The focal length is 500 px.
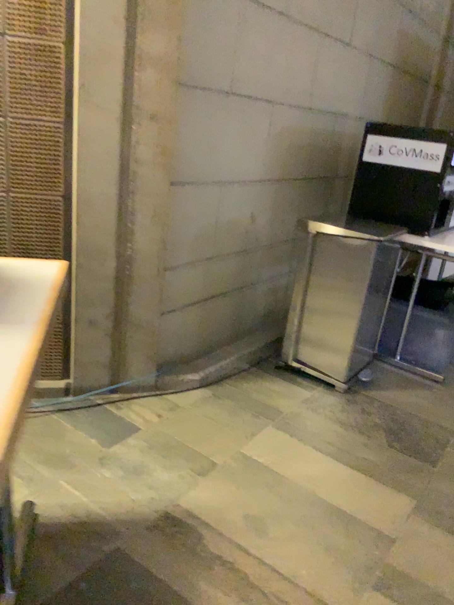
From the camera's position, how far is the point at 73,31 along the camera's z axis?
5.30 feet

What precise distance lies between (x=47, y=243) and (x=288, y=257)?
1.66 metres

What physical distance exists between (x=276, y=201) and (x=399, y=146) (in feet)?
2.39

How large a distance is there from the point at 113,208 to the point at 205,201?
2.05 ft

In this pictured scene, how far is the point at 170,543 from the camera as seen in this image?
1416 millimetres

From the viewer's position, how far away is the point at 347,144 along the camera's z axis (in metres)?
3.45

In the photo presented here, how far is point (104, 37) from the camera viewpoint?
5.41ft

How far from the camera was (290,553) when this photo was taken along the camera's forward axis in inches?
56.8

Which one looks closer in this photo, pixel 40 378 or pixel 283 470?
pixel 283 470

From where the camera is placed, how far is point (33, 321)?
0.97 m

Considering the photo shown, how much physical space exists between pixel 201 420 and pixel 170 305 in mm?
633

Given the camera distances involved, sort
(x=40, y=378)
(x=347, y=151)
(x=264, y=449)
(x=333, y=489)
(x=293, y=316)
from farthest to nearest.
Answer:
(x=347, y=151), (x=293, y=316), (x=40, y=378), (x=264, y=449), (x=333, y=489)

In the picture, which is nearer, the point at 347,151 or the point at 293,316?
the point at 293,316

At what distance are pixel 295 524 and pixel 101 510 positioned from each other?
0.59 meters

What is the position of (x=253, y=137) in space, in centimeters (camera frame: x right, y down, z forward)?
(14, -81, 254)

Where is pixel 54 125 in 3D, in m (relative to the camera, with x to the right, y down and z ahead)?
(-0.60, -0.59, 1.74)

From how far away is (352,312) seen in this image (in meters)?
2.28

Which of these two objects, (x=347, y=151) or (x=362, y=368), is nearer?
(x=362, y=368)

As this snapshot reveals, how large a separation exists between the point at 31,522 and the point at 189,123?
1611mm

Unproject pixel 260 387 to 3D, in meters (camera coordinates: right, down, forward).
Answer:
(0.16, 0.43, 2.33)

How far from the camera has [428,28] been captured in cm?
415

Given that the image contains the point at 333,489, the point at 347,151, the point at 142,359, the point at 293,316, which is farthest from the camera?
the point at 347,151

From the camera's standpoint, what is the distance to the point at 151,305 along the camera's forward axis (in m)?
2.13
